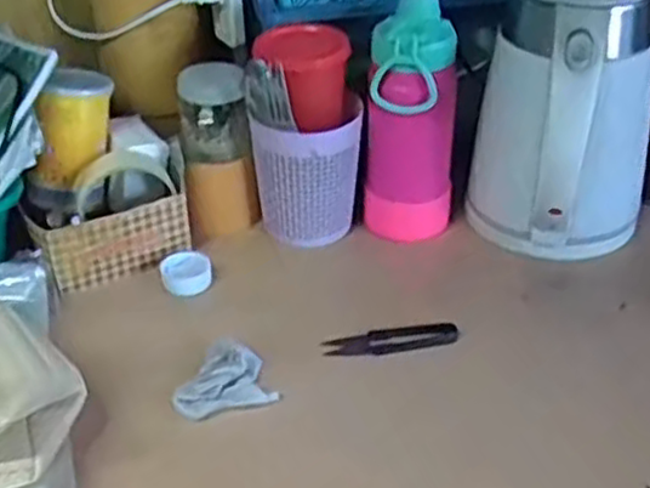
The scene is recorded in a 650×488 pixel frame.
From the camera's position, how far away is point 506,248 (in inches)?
30.21

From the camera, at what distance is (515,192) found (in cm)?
73.4

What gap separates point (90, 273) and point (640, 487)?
0.447 metres

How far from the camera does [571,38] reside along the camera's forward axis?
61.6cm

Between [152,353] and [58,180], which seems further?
[58,180]

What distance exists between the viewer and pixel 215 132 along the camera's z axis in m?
0.739

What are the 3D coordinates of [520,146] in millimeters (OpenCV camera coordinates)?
(163, -82, 710)

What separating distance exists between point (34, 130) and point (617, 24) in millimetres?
469

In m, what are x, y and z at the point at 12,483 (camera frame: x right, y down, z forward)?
(-0.186, 0.142, 0.495)

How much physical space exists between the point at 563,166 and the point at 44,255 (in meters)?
0.425

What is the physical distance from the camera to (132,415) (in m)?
0.578

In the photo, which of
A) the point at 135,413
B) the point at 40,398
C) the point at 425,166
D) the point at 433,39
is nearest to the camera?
the point at 40,398

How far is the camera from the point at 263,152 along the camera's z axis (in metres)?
0.721

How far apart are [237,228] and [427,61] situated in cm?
23.5

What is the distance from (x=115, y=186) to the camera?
75.5 cm

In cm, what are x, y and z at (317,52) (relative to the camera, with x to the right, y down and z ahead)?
(-0.7, -15.9, 70.2)

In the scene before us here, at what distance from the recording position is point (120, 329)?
2.140 ft

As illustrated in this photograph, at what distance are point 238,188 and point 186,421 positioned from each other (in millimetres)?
256

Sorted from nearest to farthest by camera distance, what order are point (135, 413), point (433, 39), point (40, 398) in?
point (40, 398) < point (135, 413) < point (433, 39)

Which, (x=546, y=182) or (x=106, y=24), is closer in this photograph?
(x=546, y=182)

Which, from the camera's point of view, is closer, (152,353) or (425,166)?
(152,353)

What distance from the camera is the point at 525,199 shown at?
725mm

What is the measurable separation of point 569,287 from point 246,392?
288 millimetres
